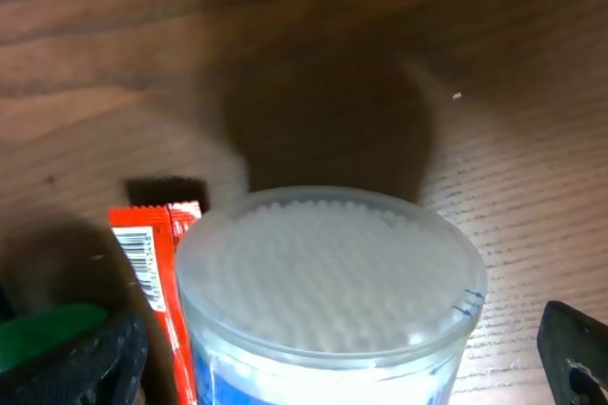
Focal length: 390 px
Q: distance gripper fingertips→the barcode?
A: Approximately 8.8 cm.
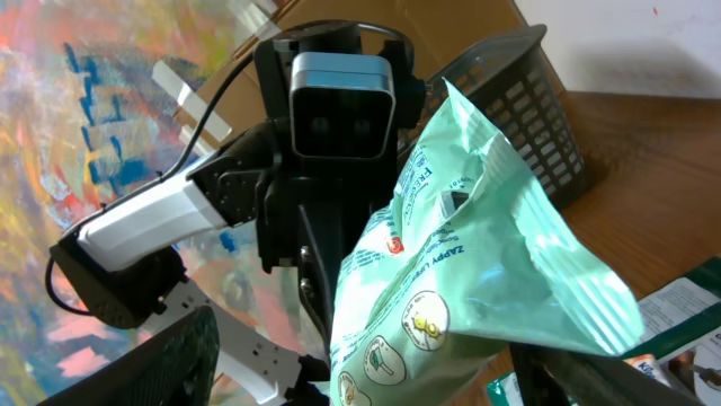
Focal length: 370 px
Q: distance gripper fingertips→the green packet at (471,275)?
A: Approximately 3.7 cm.
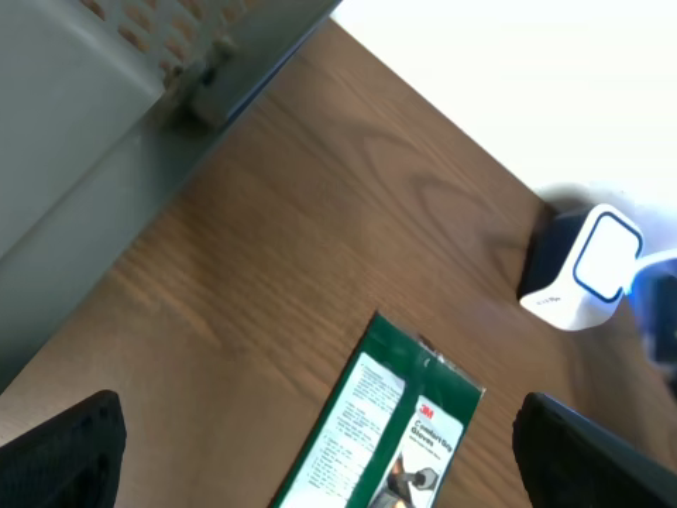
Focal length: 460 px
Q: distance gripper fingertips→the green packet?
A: Approximately 33.7 cm.
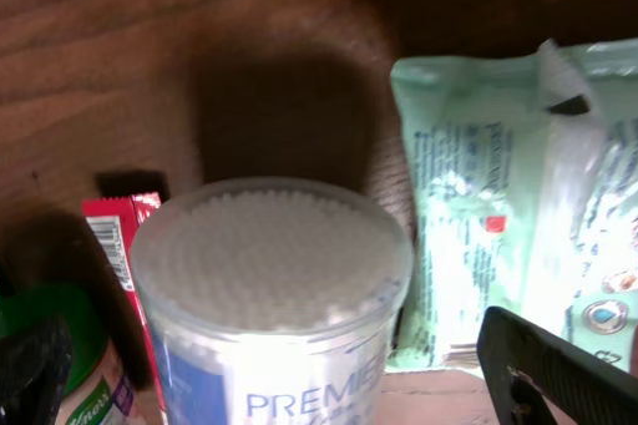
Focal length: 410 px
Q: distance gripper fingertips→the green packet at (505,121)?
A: Approximately 8.5 cm.
